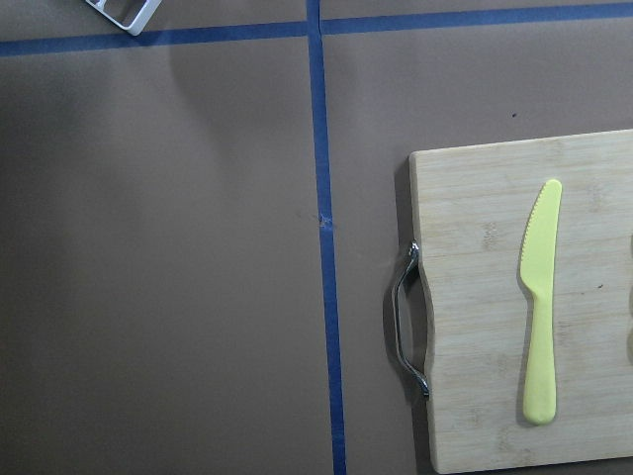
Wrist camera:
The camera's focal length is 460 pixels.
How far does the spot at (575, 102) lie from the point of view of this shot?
The depth is 0.320 m.

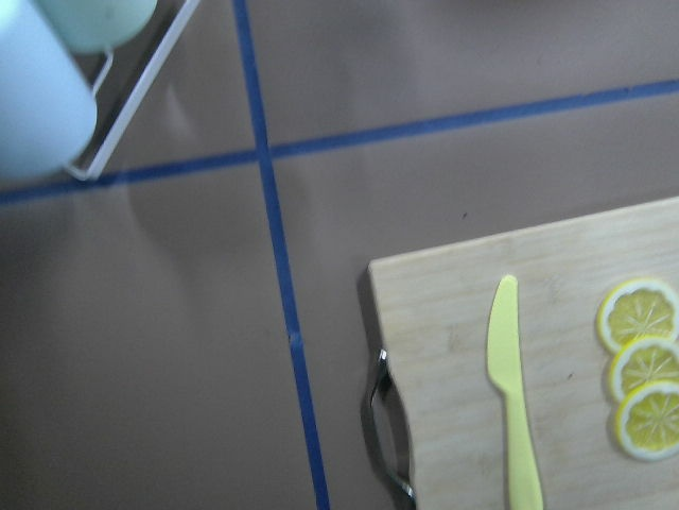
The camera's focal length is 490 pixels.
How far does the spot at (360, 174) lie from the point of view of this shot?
The depth is 0.355 m.

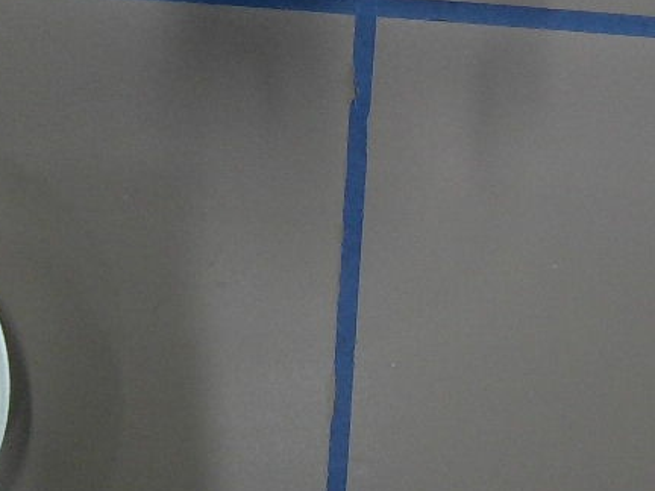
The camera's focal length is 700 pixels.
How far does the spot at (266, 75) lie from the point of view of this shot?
The depth is 0.332 m.

